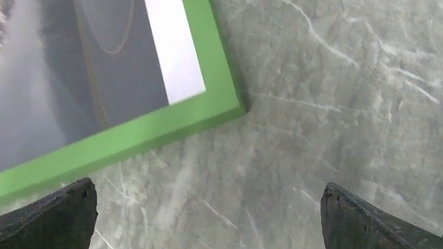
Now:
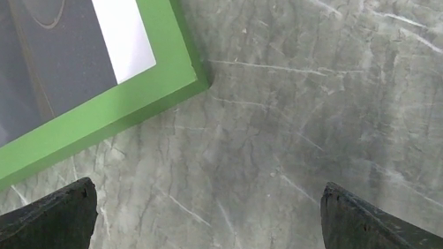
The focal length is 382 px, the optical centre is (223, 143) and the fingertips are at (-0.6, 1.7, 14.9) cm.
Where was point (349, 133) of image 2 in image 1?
[360, 160]
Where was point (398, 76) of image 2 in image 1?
[402, 117]
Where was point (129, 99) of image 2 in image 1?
[177, 117]
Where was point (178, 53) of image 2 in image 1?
[225, 83]
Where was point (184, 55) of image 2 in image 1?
[230, 85]
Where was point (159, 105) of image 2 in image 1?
[202, 125]
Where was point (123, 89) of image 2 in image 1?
[173, 109]
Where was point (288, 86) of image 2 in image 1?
[311, 118]
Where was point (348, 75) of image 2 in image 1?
[361, 113]
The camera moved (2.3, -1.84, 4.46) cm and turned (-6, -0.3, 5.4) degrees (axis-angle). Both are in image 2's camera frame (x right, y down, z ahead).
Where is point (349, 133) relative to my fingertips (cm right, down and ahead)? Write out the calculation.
In image 1: (360, 160)
Lens distortion: small
Without the rotation = (360, 160) rotated by (6, 0.3, -5.4) degrees = (362, 107)
Shift in y = 107 − 133 = -26 px
Pixels from centre = 107 − 143 = -36 px
Depth = (focal length × move down − pixels from centre × move ahead) ÷ shift = (382 × (-1.84) − (-36) × 4.46) ÷ (-26) = (-702.88 − (-160.56)) ÷ (-26) = -542.32 ÷ (-26) = 20.9 cm
Right of the camera = (x − centre x) × depth ÷ focal length = (349 − 223) × 20.9 ÷ 382 = 6.9 cm
Down from the camera = (y − centre y) × depth ÷ focal length = (133 − 143) × 20.9 ÷ 382 = -0.5 cm
From the fingertips = (right, down, depth) − fingertips = (6.9, -0.5, 20.9) − (-0.6, 1.7, 14.9) = (7.5, -2.2, 6.0) cm
Between the fingers? no
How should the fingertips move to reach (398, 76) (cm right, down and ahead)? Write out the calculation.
In image 1: (402, 117)
Lens distortion: small
Without the rotation = (402, 117) rotated by (6, 0.3, -5.4) degrees = (402, 59)
Shift in y = 59 − 76 = -17 px
Pixels from centre = 59 − 143 = -84 px
Depth = (focal length × move down − pixels from centre × move ahead) ÷ shift = (382 × (-1.84) − (-84) × 4.46) ÷ (-17) = (-702.88 − (-374.64)) ÷ (-17) = -328.24 ÷ (-17) = 19.3 cm
Right of the camera = (x − centre x) × depth ÷ focal length = (398 − 223) × 19.3 ÷ 382 = 8.8 cm
Down from the camera = (y − centre y) × depth ÷ focal length = (76 − 143) × 19.3 ÷ 382 = -3.4 cm
From the fingertips = (right, down, depth) − fingertips = (8.8, -3.4, 19.3) − (-0.6, 1.7, 14.9) = (9.4, -5.1, 4.4) cm
Between the fingers? no
